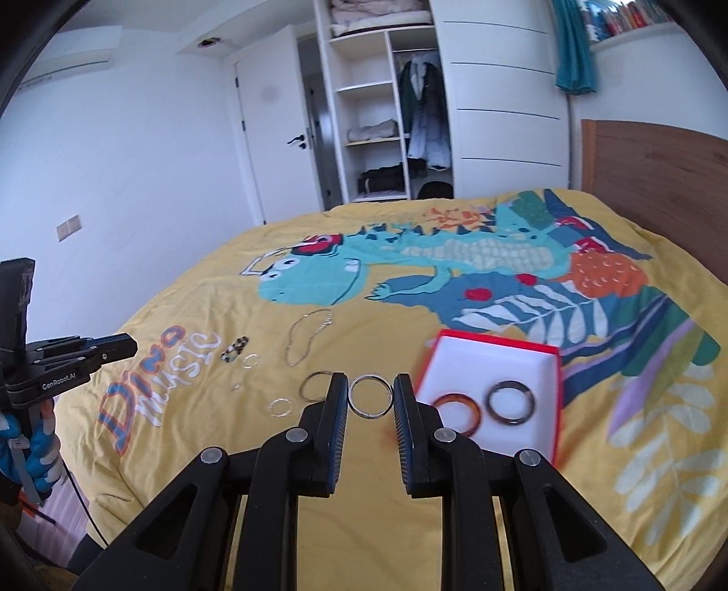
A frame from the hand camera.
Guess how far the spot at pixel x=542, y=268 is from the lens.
It's about 624 mm away.

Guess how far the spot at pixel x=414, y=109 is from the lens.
It's about 1345 mm away.

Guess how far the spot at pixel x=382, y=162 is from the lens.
It's about 1829 mm away.

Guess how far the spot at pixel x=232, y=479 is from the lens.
It's about 62 mm away.

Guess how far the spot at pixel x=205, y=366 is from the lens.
It's about 512 mm away.

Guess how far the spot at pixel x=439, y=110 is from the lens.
It's about 1269 mm away.

